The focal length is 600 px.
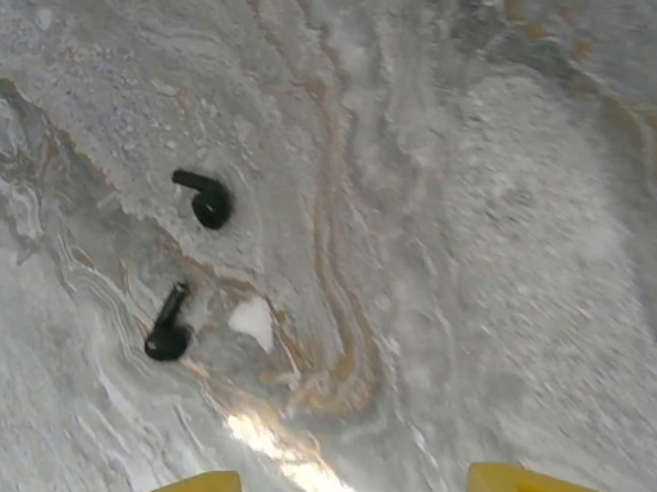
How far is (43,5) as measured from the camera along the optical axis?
0.940 feet

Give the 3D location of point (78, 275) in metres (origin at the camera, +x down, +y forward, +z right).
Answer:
(0.014, 0.273, -0.114)

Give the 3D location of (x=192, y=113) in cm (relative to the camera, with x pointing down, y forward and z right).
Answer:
(-5.4, 24.7, -5.6)

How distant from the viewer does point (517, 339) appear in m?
0.189

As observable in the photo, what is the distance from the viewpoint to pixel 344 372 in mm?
215

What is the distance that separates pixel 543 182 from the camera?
0.187 meters

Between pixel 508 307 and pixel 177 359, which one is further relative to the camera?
pixel 177 359

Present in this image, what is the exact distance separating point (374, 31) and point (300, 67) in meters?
0.031

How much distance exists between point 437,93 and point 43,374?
21.9 centimetres

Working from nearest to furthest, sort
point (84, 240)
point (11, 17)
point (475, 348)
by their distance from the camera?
point (475, 348) < point (84, 240) < point (11, 17)

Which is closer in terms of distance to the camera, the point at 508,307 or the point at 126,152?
the point at 508,307

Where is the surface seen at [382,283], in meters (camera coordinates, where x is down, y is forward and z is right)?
(0.013, 0.210, 0.019)

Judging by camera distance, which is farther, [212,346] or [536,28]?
[212,346]

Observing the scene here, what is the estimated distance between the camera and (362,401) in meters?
0.212

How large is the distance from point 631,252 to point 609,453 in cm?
6.2

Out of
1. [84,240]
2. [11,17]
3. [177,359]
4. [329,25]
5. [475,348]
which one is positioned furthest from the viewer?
[11,17]

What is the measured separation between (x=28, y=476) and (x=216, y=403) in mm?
119

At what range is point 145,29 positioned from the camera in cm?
25.9

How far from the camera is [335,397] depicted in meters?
0.216

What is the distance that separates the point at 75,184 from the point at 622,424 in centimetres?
24.2

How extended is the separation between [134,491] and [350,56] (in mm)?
202

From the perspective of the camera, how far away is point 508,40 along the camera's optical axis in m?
0.193

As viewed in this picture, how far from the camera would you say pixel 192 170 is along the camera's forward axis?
246 mm
